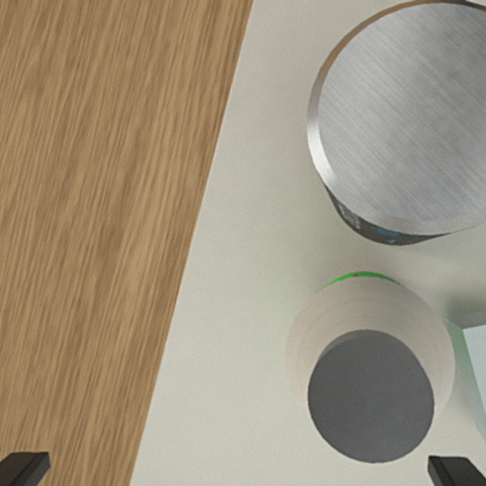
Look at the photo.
the bottle at (370, 368) sideways correction (cm): right 3
lateral move to align with the can at (430, 119) (cm): right 6
the can at (430, 119) ahead of fingertips along the tool axis (cm): 4
offset to the point at (314, 262), gripper frame (cm): right 3 / up 2 / forward 14
